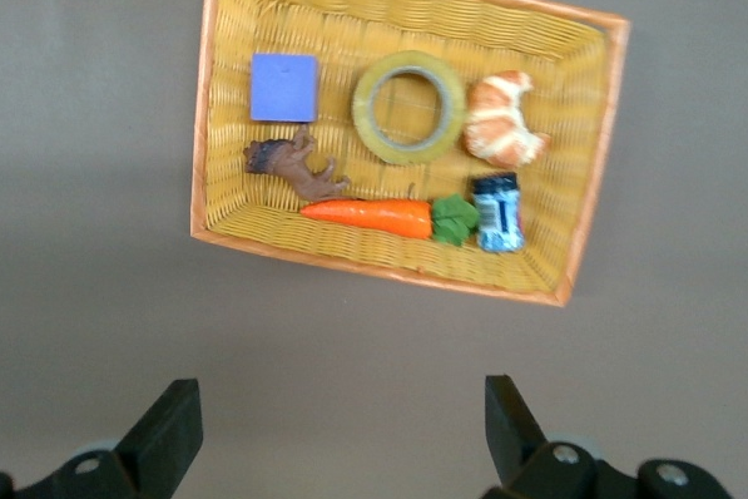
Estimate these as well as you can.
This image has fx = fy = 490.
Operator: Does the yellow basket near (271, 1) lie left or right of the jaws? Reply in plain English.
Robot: Looks like left.
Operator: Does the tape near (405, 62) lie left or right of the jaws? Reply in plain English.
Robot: Looks like right.
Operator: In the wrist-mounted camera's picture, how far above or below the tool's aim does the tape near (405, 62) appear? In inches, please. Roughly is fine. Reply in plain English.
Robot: Go 6 inches up.
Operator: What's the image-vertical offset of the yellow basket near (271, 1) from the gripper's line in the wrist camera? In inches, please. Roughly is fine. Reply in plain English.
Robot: Move 9 inches up.
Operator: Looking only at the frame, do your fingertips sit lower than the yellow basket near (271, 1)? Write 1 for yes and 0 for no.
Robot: 1.
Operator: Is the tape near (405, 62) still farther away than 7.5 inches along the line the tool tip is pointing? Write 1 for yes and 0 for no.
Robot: 1
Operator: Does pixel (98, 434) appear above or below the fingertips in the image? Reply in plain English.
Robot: Pixel (98, 434) appears below the fingertips in the image.
